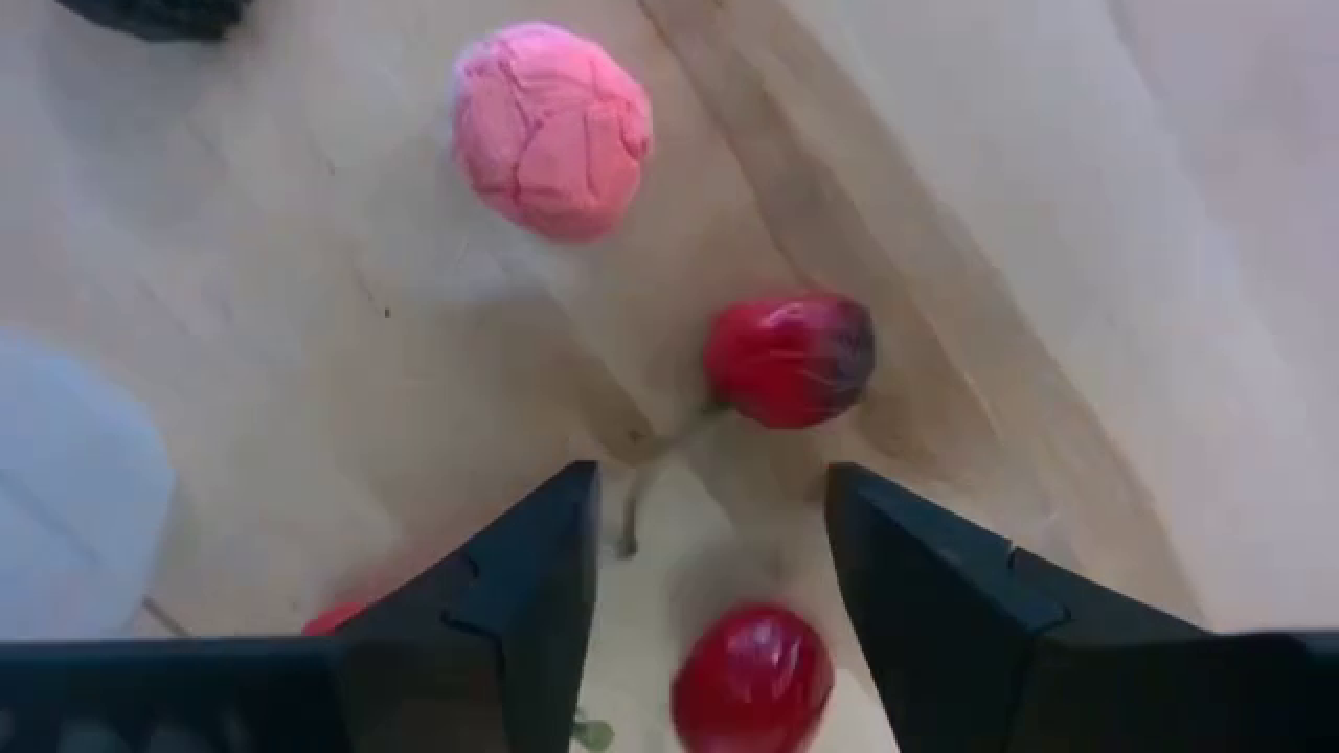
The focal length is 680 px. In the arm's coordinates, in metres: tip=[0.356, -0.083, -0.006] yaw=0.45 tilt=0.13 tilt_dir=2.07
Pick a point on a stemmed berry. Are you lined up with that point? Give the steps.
Stemmed berry: pixel (789, 356)
Spot straight below the gripper: (730, 483)
Offset right in the image ≈ 0.006 m
Offset up in the image ≈ 0.025 m
Image right, in the arm's axes = (cos(yaw), sin(yaw)) = (cos(0.45), sin(0.45)) = (0.900, 0.435)
Image up, in the arm's axes = (-sin(yaw), cos(yaw)) = (-0.435, 0.900)
Move = offset right × image right + offset up × image up = 0.006 × (0.900, 0.435) + 0.025 × (-0.435, 0.900) = (-0.005, 0.025) m
Target = tip + move = (0.356, -0.083) + (-0.005, 0.025) = (0.351, -0.058) m
Distance to move = √((-0.005)² + 0.025²) = 0.025 m
Lined up (within 0.02 m)? 0.025 ≥ 0.02, so no
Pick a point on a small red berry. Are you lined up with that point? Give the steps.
Small red berry: pixel (754, 680)
Spot straight below the gripper: (730, 483)
Offset right in the image ≈ 0.003 m
Offset up in the image ≈ -0.026 m
Image right, in the arm's axes = (cos(yaw), sin(yaw)) = (cos(0.45), sin(0.45)) = (0.900, 0.435)
Image up, in the arm's axes = (-sin(yaw), cos(yaw)) = (-0.435, 0.900)
Move = offset right × image right + offset up × image up = 0.003 × (0.900, 0.435) + (-0.026) × (-0.435, 0.900) = (0.014, -0.022) m
Target = tip + move = (0.356, -0.083) + (0.014, -0.022) = (0.370, -0.105) m
Distance to move = √(0.014² + (-0.022)²) = 0.026 m
Lined up (within 0.02 m)? 0.026 ≥ 0.02, so no
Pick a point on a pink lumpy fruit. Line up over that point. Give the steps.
Pink lumpy fruit: pixel (555, 155)
Spot straight below the gripper: (730, 483)
Offset right in the image ≈ -0.025 m
Offset up in the image ≈ 0.050 m
Image right, in the arm's axes = (cos(yaw), sin(yaw)) = (cos(0.45), sin(0.45)) = (0.900, 0.435)
Image up, in the arm's axes = (-sin(yaw), cos(yaw)) = (-0.435, 0.900)
Move = offset right × image right + offset up × image up = -0.025 × (0.900, 0.435) + 0.050 × (-0.435, 0.900) = (-0.044, 0.034) m
Target = tip + move = (0.356, -0.083) + (-0.044, 0.034) = (0.312, -0.049) m
Distance to move = √((-0.044)² + 0.034²) = 0.056 m
Lined up already (within 0.02 m)? 0.056 ≥ 0.02, so no
